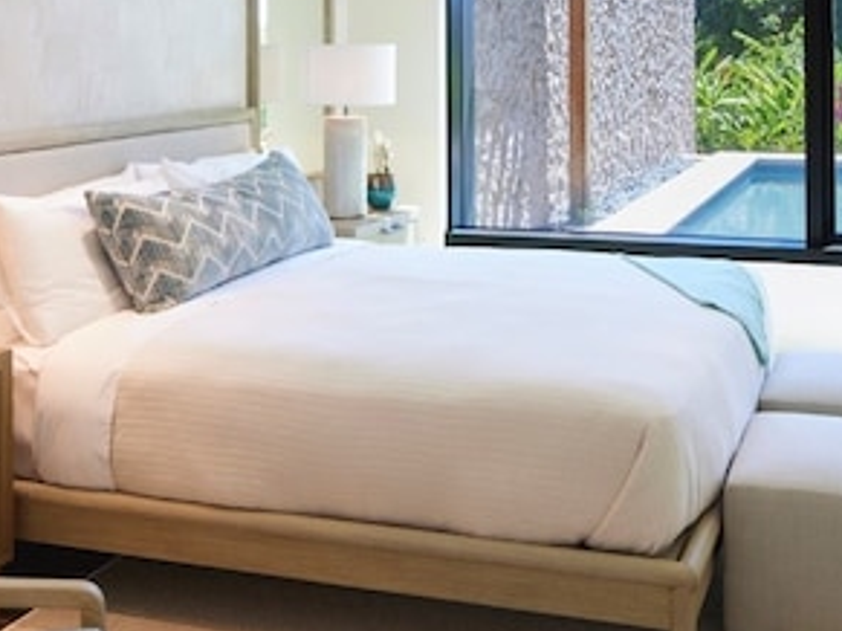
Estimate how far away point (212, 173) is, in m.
4.29
